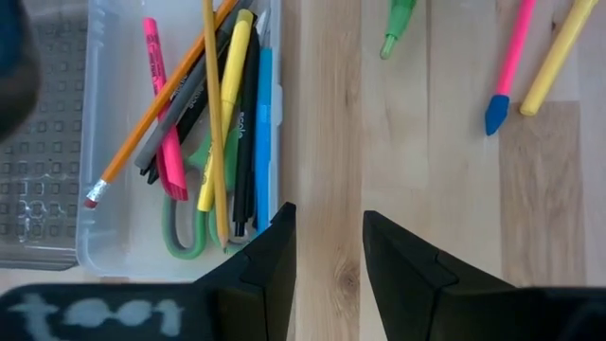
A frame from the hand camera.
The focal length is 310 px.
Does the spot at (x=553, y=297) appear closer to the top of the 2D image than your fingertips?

No.

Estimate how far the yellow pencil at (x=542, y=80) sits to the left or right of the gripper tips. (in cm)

Right: 13.8 cm.

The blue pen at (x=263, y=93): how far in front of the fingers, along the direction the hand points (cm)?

11.5 cm.

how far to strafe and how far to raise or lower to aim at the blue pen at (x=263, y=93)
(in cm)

Left: 3.8 cm and up: 3.6 cm.

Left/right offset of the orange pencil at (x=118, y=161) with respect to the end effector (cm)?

Left: 13.4 cm.

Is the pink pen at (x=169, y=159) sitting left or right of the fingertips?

Left.

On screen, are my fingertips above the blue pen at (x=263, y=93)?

No.

